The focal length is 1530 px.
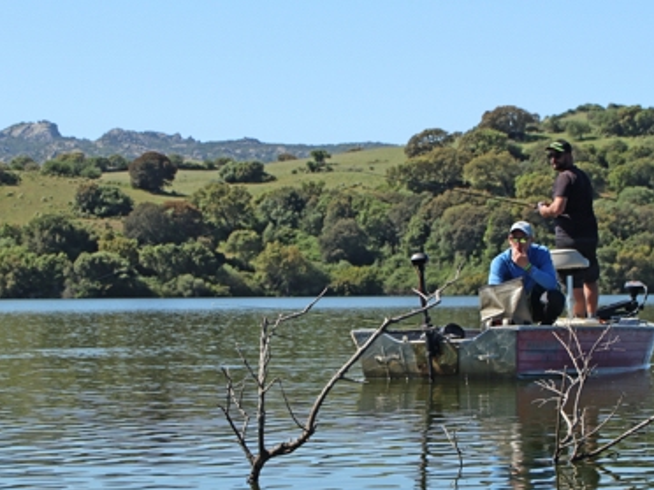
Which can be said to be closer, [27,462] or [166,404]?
[27,462]

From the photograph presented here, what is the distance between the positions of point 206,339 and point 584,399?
78.3ft

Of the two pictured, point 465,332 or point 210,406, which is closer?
point 210,406

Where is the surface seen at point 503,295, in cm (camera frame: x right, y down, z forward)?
(296, 85, 2562)

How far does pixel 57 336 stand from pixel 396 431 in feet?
104

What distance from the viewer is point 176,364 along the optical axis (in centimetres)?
3318

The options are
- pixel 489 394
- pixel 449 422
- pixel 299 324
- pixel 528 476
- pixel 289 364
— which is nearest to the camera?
pixel 528 476

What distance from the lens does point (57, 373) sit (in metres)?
30.6

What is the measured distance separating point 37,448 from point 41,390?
8414mm

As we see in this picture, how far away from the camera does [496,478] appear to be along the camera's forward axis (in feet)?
48.7

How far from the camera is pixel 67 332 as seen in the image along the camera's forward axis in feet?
172

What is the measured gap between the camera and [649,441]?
17.5 meters

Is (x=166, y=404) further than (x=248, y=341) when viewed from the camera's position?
No

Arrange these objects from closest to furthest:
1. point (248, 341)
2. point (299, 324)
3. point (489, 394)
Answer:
point (489, 394)
point (248, 341)
point (299, 324)

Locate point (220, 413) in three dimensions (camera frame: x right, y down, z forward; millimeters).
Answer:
(-1491, 2366, 21474)

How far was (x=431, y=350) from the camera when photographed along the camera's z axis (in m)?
26.3

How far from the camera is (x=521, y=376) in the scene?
25809mm

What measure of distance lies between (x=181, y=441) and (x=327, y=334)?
29.2 m

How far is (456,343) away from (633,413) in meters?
6.03

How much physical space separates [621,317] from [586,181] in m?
3.40

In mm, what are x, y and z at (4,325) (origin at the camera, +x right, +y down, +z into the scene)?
(-12606, 3162, 60007)

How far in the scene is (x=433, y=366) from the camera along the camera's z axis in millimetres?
26449

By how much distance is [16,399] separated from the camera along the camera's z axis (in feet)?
79.7
